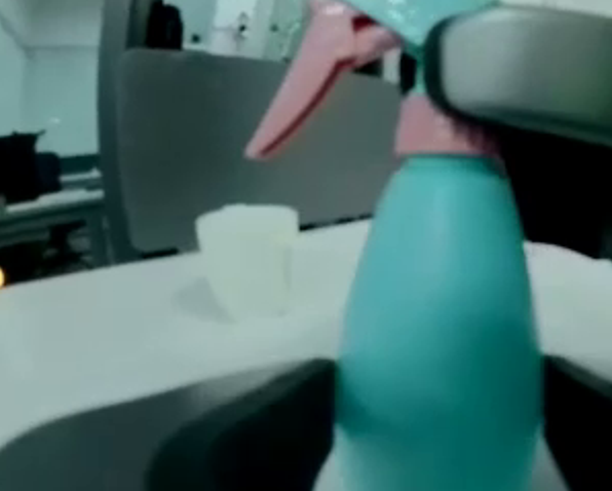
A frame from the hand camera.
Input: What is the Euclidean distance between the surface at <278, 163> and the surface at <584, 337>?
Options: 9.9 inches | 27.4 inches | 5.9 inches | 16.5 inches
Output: 16.5 inches
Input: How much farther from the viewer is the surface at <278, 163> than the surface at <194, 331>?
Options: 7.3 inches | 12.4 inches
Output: 7.3 inches
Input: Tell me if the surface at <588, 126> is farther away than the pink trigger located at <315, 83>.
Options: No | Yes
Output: No
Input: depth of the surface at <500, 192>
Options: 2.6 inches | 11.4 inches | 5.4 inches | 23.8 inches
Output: 2.6 inches
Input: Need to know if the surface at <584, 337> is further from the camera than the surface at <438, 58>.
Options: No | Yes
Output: Yes
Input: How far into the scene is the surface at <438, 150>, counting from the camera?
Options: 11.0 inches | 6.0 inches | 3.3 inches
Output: 3.3 inches
